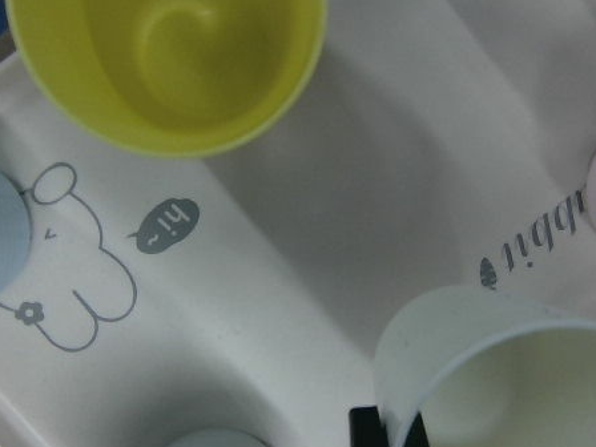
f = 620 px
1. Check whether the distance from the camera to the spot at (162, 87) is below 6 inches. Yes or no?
No
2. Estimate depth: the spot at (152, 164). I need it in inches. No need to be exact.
9 inches or so.
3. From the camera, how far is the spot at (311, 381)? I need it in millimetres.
256 millimetres.
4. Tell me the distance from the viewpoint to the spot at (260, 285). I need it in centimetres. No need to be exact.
Roughly 25 centimetres from the viewpoint.
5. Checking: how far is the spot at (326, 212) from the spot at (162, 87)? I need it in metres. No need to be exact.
Best guess: 0.08 metres.
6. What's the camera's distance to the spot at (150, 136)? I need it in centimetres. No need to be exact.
It's 18 centimetres away.
